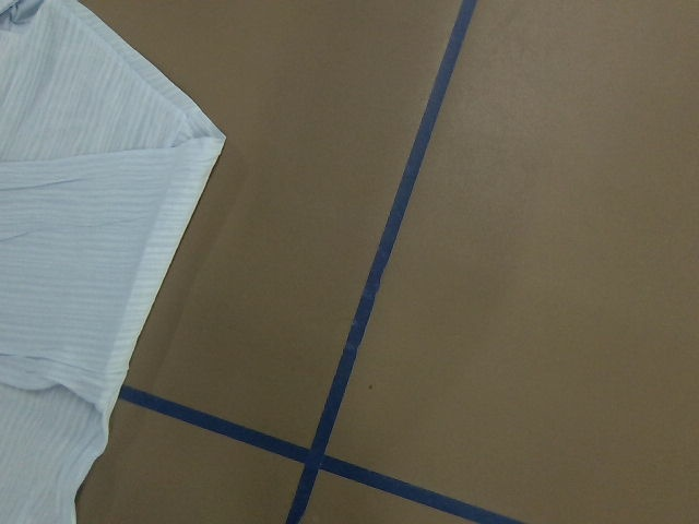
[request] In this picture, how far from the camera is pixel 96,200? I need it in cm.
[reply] about 36.2 centimetres
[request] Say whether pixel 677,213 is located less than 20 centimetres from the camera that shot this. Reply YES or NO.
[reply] NO
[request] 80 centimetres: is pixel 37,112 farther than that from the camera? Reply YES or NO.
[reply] NO
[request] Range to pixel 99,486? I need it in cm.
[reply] about 33.8 centimetres
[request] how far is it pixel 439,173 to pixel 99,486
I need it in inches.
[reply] about 12.5 inches
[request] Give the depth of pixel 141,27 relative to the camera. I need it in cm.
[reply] about 37.8 centimetres
